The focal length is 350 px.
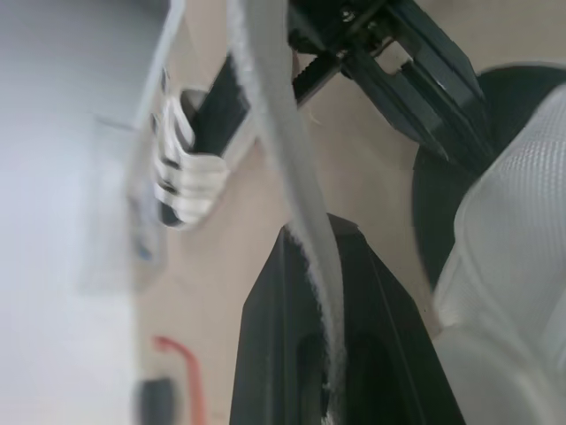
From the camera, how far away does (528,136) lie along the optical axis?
0.110 metres

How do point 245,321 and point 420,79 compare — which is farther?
point 420,79

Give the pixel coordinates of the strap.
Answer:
[306, 222]

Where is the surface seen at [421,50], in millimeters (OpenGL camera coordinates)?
(49, 58, -126)

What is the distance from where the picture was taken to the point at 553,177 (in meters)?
0.099

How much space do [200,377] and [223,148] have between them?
0.835ft

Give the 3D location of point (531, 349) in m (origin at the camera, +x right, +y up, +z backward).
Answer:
(0.064, -0.036, -0.089)

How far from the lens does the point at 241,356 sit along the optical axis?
0.059 meters

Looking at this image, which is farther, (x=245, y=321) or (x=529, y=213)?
(x=529, y=213)

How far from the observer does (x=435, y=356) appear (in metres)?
0.057

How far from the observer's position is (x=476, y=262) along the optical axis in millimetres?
112

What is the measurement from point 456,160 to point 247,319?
108 mm

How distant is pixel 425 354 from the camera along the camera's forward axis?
2.25 inches

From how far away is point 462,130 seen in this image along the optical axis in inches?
4.98

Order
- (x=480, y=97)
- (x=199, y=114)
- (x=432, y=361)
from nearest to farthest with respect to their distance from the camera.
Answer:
(x=432, y=361), (x=480, y=97), (x=199, y=114)

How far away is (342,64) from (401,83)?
0.026 metres

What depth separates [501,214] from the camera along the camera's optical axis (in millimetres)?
107

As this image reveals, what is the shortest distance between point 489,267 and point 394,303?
6.3cm
